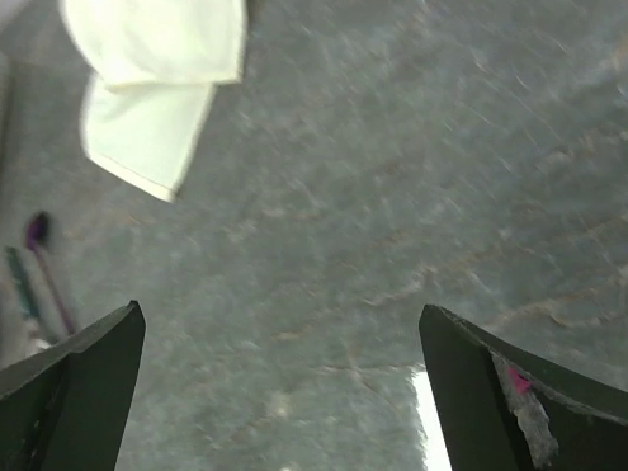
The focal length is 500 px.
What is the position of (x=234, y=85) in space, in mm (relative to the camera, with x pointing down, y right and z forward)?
(-119, -64, 394)

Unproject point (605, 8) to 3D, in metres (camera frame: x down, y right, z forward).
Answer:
(-0.111, 0.143, 0.252)

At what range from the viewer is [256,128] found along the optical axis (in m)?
0.370

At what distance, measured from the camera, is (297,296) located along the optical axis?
1.045ft

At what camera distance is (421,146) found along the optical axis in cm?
29.2

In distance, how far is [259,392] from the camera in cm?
32.0

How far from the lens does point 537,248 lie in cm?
24.6

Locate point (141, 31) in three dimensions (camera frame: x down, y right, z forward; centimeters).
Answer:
(-18.2, -15.4, 43.6)

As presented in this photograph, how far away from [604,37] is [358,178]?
5.63 inches

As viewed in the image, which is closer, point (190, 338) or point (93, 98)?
point (190, 338)

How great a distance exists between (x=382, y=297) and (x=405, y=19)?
0.571 feet

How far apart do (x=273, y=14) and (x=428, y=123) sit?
0.562ft

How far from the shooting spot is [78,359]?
0.331ft

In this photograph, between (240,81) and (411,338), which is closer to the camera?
(411,338)

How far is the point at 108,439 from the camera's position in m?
0.117

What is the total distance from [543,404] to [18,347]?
0.560 m

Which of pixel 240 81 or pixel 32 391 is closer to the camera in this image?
pixel 32 391

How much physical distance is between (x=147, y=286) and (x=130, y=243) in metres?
0.050

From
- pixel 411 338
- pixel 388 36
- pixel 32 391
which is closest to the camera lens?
pixel 32 391

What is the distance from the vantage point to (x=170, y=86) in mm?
437

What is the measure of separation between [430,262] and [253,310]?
12.8cm

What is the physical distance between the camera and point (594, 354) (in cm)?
22.4

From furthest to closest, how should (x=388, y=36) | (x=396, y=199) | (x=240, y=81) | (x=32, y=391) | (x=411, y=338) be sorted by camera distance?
(x=240, y=81), (x=388, y=36), (x=396, y=199), (x=411, y=338), (x=32, y=391)
